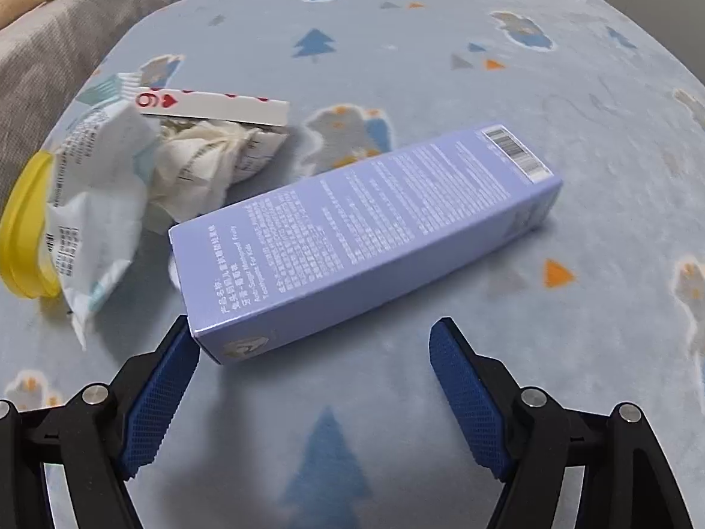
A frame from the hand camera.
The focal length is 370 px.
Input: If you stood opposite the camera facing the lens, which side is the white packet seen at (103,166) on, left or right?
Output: Right
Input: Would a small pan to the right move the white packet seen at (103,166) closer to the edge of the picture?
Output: Yes
